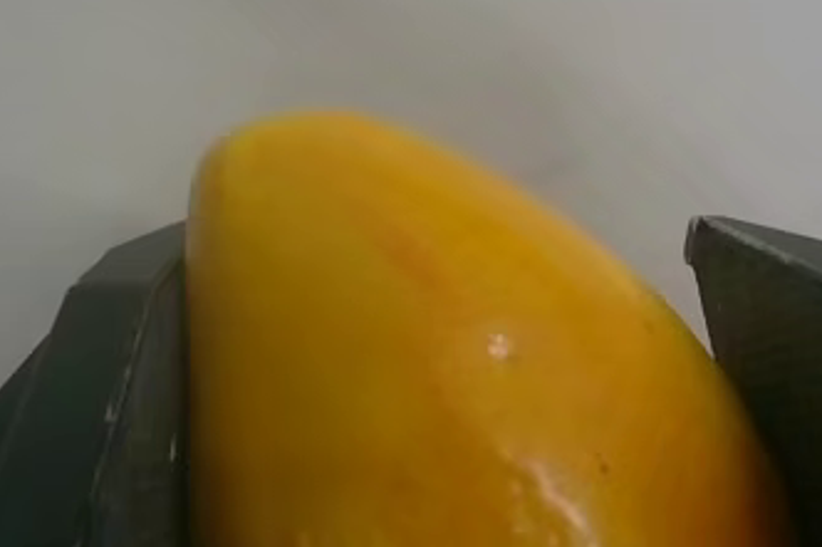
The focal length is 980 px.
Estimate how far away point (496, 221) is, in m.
0.077
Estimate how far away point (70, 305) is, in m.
0.073
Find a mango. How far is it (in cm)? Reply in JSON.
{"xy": [488, 535], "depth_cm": 6.2}
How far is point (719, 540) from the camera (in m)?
0.067
